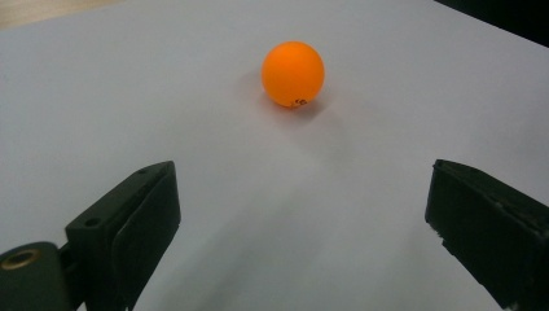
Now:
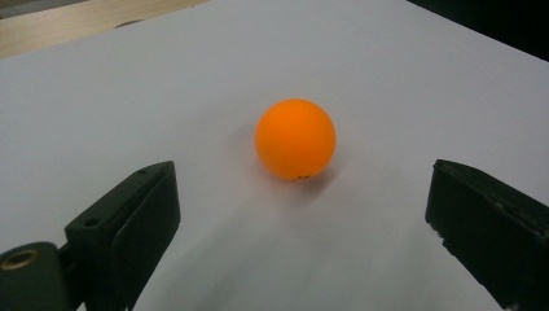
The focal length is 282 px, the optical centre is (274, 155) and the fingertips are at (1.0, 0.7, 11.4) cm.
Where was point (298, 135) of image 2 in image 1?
[296, 65]
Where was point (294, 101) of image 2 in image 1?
[292, 42]
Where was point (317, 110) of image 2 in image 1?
[310, 49]
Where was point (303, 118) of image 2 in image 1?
[300, 53]
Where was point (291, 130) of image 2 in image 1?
[291, 61]
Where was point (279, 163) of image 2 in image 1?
[281, 90]
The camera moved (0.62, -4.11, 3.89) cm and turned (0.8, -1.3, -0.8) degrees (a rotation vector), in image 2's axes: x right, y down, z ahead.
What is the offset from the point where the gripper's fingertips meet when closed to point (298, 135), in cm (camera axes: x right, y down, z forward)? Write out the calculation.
Same point in image 1: (296, 65)
Lens distortion: small
Without the rotation = (296, 65) rotated by (-0.8, 1.3, 0.8) degrees = (304, 69)
Parallax in y = 69 - 135 = -66 px
Pixels from centre = 69 - 155 = -86 px
Depth = (focal length * move down - pixels from centre * move ahead) / parallax = (282 * (-4.11) - (-86) * 3.89) / (-66) = (-1159.02 - (-334.54)) / (-66) = -824.48 / (-66) = 12.5 cm
Right of the camera = (x - centre x) * depth / focal length = (298 - 274) * 12.5 / 282 = 1.1 cm
Down from the camera = (y - centre y) * depth / focal length = (135 - 155) * 12.5 / 282 = -0.9 cm
Offset = (right, down, depth) - fingertips = (1.1, -0.9, 12.5) - (1.0, 0.7, 11.4) = (0.1, -1.6, 1.1) cm
Between the fingers? no
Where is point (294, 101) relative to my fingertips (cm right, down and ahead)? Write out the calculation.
Same point in image 1: (292, 42)
Lens distortion: small
Without the rotation = (292, 42) rotated by (-0.8, 1.3, 0.8) degrees = (300, 47)
Parallax in y = 47 - 101 = -54 px
Pixels from centre = 47 - 155 = -108 px
Depth = (focal length * move down - pixels from centre * move ahead) / parallax = (282 * (-4.11) - (-108) * 3.89) / (-54) = (-1159.02 - (-420.12)) / (-54) = -738.9 / (-54) = 13.7 cm
Right of the camera = (x - centre x) * depth / focal length = (294 - 274) * 13.7 / 282 = 1.0 cm
Down from the camera = (y - centre y) * depth / focal length = (101 - 155) * 13.7 / 282 = -2.6 cm
Offset = (right, down, depth) - fingertips = (1.0, -2.6, 13.7) - (1.0, 0.7, 11.4) = (0.0, -3.3, 2.3) cm
Between the fingers? no
